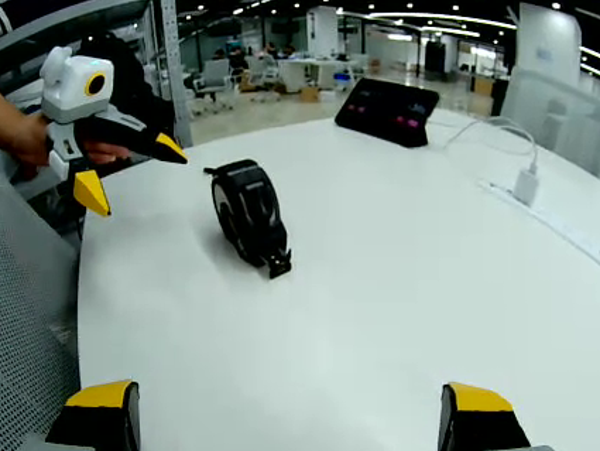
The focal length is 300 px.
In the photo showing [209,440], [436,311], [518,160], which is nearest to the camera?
[209,440]

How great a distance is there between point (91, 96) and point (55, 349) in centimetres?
25.0

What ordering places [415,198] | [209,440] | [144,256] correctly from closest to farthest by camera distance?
[209,440]
[144,256]
[415,198]

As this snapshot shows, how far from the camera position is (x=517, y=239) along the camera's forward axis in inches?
11.47

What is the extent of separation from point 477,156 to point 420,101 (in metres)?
0.167

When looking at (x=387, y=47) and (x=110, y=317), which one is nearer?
(x=110, y=317)

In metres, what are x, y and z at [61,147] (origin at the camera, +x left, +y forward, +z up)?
(0.225, 0.211, 0.077)

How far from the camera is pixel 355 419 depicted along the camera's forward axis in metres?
0.152

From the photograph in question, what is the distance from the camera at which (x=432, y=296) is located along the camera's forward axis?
23.4 centimetres

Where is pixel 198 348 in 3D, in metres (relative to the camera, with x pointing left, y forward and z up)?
(0.075, 0.200, -0.091)

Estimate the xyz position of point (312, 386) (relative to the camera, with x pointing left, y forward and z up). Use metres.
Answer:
(-0.009, 0.173, -0.103)

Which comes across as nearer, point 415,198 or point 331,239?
point 331,239

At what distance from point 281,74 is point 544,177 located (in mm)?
4852

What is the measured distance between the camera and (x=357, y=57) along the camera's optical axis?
15.901 feet

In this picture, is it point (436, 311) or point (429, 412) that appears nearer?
point (429, 412)

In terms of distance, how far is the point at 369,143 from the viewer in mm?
575

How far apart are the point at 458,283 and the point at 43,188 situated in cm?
129.3

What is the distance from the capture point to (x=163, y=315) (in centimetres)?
22.9

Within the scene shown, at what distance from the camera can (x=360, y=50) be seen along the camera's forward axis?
16.446 feet

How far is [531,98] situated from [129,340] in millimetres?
1257

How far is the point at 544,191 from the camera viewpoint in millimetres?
400

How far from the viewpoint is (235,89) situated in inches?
183.59

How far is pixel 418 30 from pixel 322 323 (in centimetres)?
633.7
